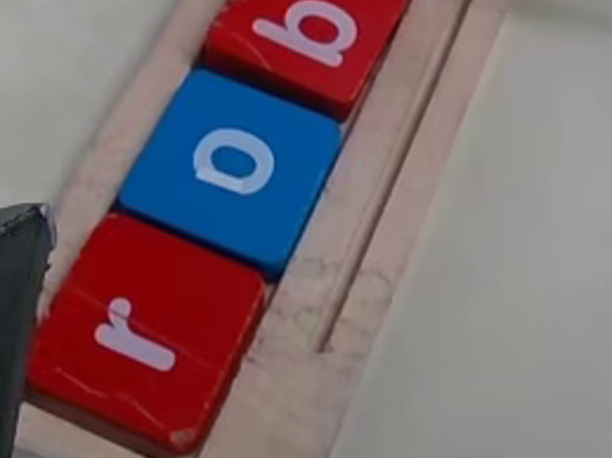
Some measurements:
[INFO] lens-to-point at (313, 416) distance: 15.1 cm
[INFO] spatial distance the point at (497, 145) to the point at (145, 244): 6.8 cm
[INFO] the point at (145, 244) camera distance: 15.5 cm
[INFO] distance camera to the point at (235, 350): 15.0 cm
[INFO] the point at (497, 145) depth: 17.6 cm
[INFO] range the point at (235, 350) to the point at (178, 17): 6.9 cm
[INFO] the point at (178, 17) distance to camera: 18.0 cm
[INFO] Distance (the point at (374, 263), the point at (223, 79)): 4.3 cm
